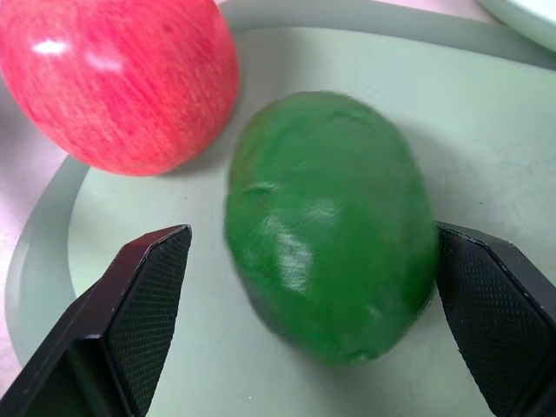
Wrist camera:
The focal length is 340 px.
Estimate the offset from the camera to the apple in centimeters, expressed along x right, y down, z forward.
(-4.1, -3.5, 9.6)
